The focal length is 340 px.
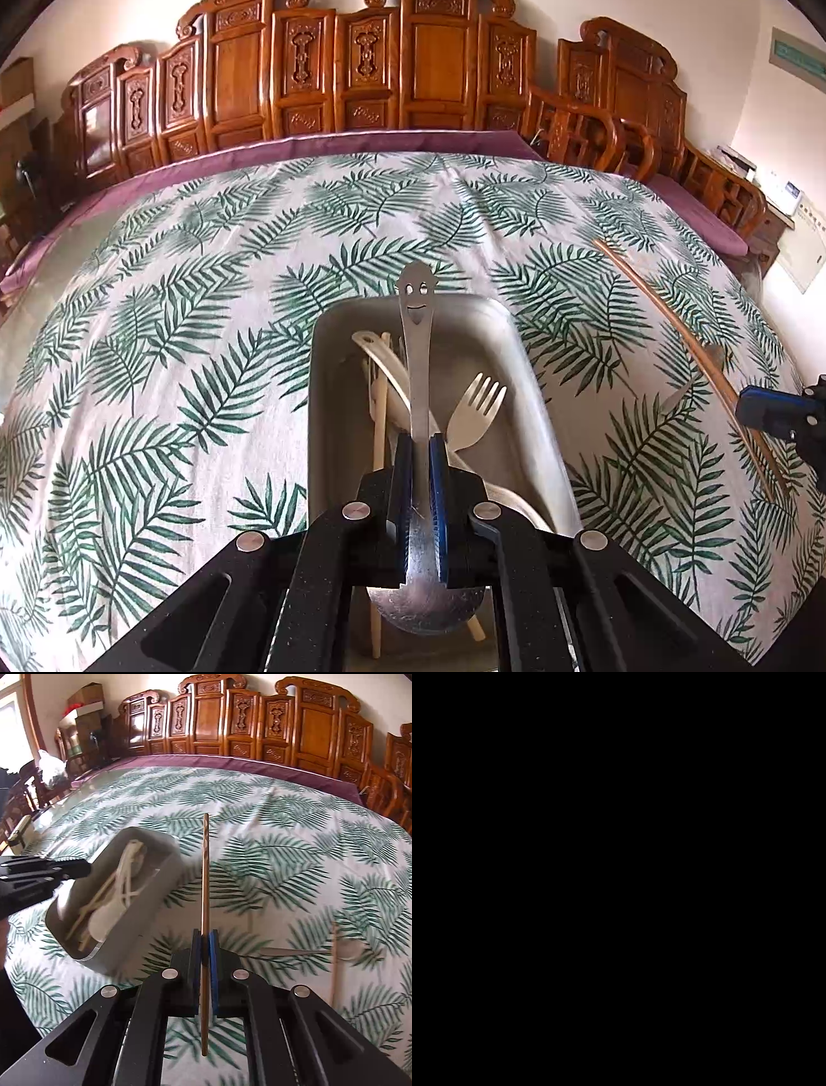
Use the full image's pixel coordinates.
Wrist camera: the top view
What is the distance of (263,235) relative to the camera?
1.188 feet

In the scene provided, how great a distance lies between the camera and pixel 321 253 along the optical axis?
0.34 metres

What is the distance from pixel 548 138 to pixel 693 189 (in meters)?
0.81

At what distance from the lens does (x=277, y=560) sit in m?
0.07

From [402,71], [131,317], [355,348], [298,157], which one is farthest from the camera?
[402,71]

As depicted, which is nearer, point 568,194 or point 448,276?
point 448,276

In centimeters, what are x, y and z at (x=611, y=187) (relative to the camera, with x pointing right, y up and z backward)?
(38.6, 29.9, -54.9)

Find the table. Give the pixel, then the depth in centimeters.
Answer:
[143, 370], 23.3 centimeters

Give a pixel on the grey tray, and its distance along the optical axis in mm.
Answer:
(527, 381), 186 mm

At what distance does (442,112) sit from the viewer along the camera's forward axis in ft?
3.35

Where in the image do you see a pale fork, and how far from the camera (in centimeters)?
(474, 412), 21.2 centimeters

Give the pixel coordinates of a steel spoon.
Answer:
(419,381)

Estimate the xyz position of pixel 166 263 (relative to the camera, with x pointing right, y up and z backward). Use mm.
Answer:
(-302, 94, -334)

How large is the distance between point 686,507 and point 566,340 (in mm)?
177

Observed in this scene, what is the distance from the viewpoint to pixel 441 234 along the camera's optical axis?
368mm

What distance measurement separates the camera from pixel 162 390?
8.78 inches

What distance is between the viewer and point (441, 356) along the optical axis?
24.6 centimetres

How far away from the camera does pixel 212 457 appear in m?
0.19

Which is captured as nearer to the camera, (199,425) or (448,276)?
(199,425)

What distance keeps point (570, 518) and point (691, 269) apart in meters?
0.48

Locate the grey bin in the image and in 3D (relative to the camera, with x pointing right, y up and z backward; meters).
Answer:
[538, 426], at (0.068, -0.048, -0.171)

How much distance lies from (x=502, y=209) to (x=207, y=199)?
17.30 inches
